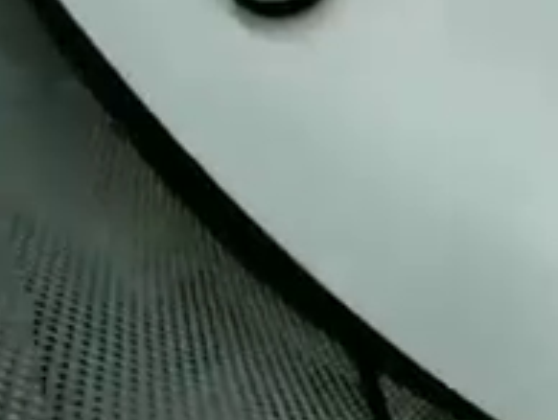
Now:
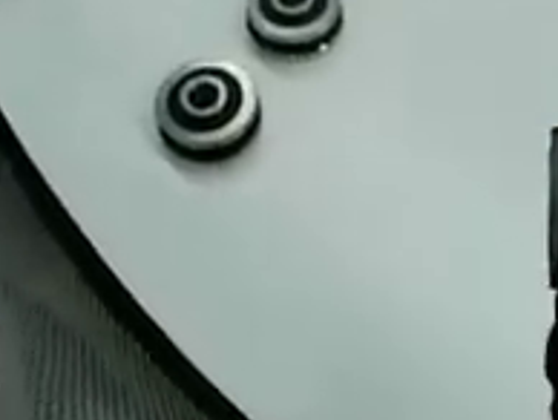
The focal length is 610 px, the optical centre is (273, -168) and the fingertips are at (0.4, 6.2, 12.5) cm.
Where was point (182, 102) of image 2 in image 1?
out of view
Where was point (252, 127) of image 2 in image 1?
out of view
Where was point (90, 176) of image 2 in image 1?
[153, 47]
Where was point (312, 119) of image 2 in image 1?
out of view
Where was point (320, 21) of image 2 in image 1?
out of view
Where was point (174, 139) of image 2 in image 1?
out of view
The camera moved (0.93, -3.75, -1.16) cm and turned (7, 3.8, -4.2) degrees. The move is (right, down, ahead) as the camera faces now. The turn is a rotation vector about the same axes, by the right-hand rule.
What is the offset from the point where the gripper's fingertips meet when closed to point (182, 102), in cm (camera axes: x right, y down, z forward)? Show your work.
Same point in image 1: out of view, so can't triangulate
Depth by eye ≈ 22.5 cm
Right of the camera ≈ -3.6 cm
Down from the camera ≈ 10.8 cm
From the fingertips = (right, down, depth) - fingertips = (-3.6, 10.8, 22.5) - (0.4, 6.2, 12.5) = (-4.0, 4.6, 10.0) cm
Between the fingers? no
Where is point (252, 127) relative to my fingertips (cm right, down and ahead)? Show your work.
Same point in image 1: out of view, so can't triangulate
Depth by eye ≈ 22.5 cm
Right of the camera ≈ -0.8 cm
Down from the camera ≈ 11.9 cm
From the fingertips = (right, down, depth) - fingertips = (-0.8, 11.9, 22.5) - (0.4, 6.2, 12.5) = (-1.2, 5.7, 10.0) cm
Between the fingers? no
